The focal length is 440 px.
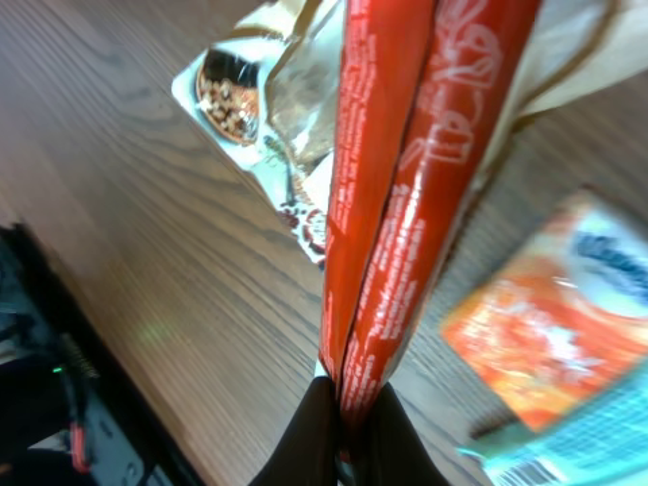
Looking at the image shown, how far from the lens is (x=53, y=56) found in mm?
336

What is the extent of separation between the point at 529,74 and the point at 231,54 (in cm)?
12.6

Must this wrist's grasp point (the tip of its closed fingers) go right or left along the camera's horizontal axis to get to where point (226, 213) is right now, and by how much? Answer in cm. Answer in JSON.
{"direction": "left", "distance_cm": 6.4}

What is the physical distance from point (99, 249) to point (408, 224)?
13.26 inches

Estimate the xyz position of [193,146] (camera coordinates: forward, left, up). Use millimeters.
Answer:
(266, 77, 57)

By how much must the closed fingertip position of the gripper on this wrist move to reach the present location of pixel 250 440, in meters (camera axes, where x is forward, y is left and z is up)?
(0.191, 0.054, -0.093)

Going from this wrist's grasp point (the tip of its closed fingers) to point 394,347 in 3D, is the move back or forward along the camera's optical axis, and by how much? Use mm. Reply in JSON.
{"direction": "back", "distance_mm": 19}

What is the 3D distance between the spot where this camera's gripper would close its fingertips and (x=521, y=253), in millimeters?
84

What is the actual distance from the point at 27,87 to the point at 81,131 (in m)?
0.079

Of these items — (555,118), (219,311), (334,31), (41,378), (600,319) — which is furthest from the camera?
(41,378)

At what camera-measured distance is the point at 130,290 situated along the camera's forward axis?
333 millimetres

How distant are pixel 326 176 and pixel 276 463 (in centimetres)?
13.0

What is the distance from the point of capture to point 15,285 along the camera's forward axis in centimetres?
37.9

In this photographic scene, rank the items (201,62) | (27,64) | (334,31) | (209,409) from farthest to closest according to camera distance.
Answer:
(27,64) → (209,409) → (201,62) → (334,31)

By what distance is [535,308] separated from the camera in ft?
0.465

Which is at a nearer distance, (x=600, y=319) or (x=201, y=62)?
(x=600, y=319)

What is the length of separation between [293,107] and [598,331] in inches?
5.55

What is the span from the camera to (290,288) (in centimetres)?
24.2

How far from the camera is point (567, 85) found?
0.144 meters

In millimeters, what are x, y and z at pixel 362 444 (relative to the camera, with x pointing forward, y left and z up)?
(81, -7, -37)

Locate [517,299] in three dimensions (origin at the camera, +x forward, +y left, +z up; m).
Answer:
(0.145, -0.066, -0.019)

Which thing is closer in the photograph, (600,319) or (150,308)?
(600,319)

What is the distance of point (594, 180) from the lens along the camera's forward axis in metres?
0.148

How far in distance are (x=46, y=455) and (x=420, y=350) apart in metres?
0.304

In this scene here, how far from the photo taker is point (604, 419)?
0.138m

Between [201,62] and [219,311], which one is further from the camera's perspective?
[219,311]

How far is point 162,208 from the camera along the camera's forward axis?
11.58 inches
